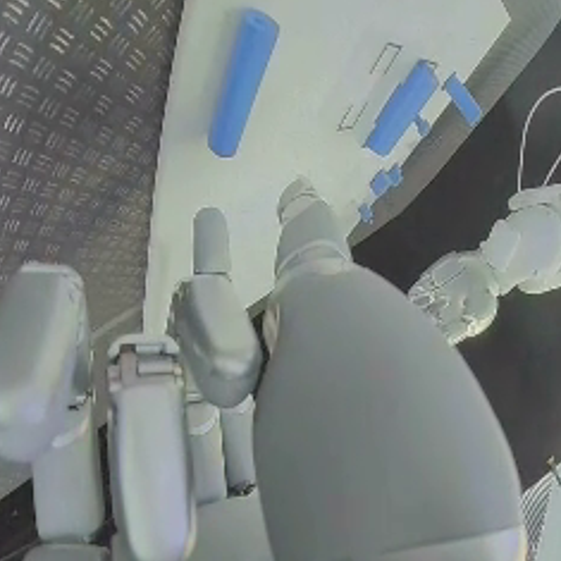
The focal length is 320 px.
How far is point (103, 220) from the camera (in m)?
0.14
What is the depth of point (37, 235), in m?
0.12
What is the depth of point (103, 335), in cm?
21.8
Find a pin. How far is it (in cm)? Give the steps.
Location: (244, 82)
Opposite edges: (222, 156), (264, 12)
Size in pixels = sqrt((264 - 222)**2 + (156 - 12)**2) = 150 px
Real size ~ 5.3 cm
Depth = focal length * real size / size in pixels = 320 * 5.3 / 150 = 11.3 cm
